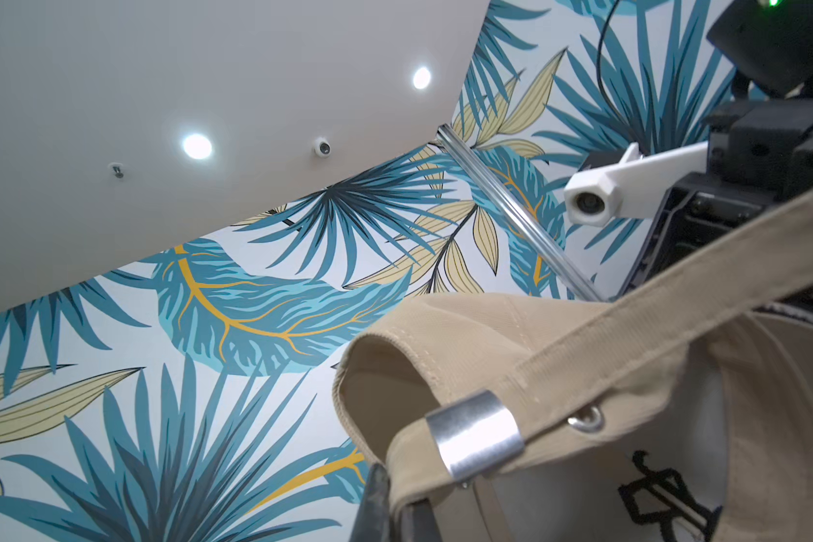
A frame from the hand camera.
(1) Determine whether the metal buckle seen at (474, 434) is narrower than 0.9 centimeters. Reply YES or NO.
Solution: NO
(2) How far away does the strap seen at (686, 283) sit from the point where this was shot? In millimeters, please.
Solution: Roughly 78 millimeters.
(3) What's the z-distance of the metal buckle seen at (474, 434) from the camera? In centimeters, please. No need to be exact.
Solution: About 8 centimeters from the camera.
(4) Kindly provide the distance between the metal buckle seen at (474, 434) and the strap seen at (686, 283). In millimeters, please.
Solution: Estimated: 61 millimeters.
